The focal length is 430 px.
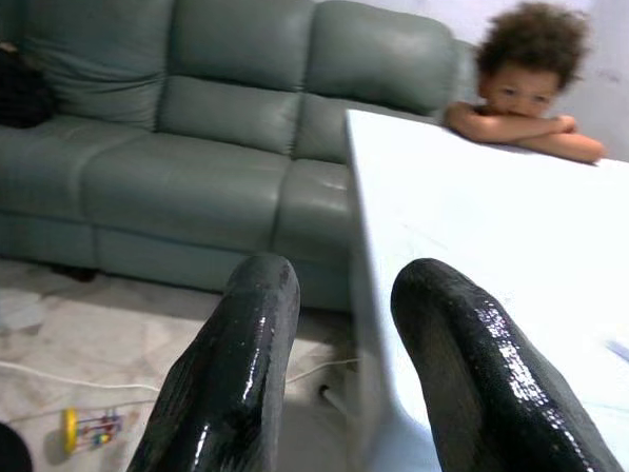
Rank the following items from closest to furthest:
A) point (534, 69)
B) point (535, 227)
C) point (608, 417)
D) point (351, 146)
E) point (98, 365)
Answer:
point (608, 417)
point (535, 227)
point (351, 146)
point (534, 69)
point (98, 365)

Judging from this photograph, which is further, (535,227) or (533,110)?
(533,110)

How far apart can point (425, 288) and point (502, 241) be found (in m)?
0.320

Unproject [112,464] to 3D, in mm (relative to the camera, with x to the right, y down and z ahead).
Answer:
(-405, 457, 849)

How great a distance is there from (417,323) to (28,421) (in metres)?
1.079

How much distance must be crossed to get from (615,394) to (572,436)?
211 mm

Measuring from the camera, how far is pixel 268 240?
116.0 centimetres

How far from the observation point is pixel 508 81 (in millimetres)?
842

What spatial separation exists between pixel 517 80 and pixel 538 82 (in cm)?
3.9

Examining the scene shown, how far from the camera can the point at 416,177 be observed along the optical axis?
0.510 meters

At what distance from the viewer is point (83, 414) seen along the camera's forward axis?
0.920 m

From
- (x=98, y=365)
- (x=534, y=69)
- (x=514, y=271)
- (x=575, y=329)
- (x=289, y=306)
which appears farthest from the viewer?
(x=98, y=365)

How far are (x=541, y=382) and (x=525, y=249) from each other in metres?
0.344

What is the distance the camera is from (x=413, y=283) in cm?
9.3

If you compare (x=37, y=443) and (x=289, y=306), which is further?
(x=37, y=443)

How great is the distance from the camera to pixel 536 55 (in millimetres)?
814

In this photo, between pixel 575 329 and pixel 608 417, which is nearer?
pixel 608 417

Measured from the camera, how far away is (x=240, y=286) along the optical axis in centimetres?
8.3

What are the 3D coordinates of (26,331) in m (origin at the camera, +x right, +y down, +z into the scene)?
(-0.733, 0.243, 1.086)

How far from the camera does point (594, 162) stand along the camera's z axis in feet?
2.772

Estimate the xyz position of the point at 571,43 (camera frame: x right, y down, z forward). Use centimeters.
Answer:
(48.4, -36.2, 80.1)

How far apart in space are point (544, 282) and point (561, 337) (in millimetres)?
72

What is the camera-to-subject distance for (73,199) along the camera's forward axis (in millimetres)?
1110
